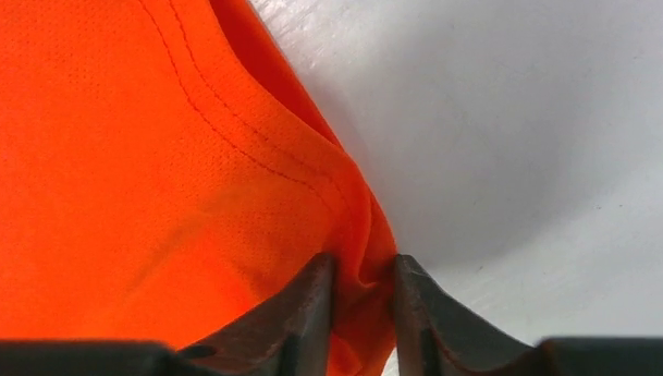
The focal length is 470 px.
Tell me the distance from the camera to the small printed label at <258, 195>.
I can't answer that: there isn't a small printed label in the photo.
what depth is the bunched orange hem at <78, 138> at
It's about 132 millimeters away.
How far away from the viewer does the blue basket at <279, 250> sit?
The camera can't see the blue basket from here.
